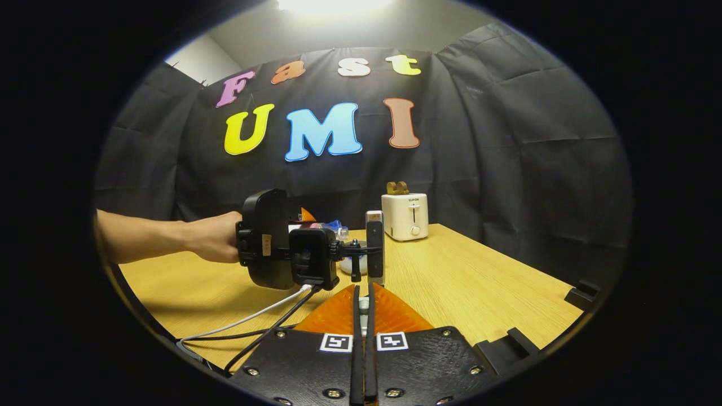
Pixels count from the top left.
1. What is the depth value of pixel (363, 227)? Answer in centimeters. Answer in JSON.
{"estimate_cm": 82.1}
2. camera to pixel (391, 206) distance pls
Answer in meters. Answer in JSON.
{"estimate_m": 0.604}
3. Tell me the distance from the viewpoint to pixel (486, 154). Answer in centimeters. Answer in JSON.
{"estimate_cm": 62.3}
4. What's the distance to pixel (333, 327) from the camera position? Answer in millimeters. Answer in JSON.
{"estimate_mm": 76}
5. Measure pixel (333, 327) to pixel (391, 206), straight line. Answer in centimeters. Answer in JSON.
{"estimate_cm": 54.6}
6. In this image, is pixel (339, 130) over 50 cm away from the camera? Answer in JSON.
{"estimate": true}
